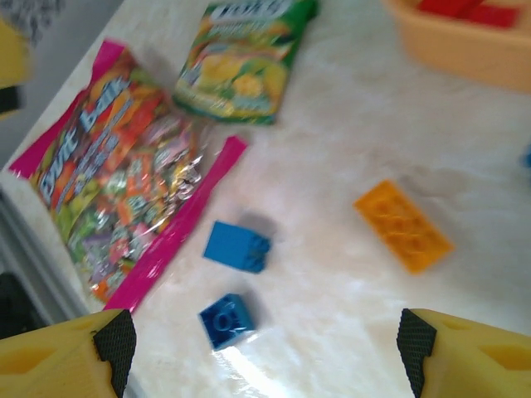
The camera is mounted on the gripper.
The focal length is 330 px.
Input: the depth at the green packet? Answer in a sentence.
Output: The green packet appears at a camera distance of 31.3 centimetres.
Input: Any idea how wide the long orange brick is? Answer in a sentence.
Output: The long orange brick measures 3.2 centimetres across.
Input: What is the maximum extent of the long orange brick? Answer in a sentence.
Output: Along its longest axis, the long orange brick measures 6.3 centimetres.
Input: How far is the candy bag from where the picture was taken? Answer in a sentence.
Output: As far as I can tell, the candy bag is 30.7 centimetres from the camera.
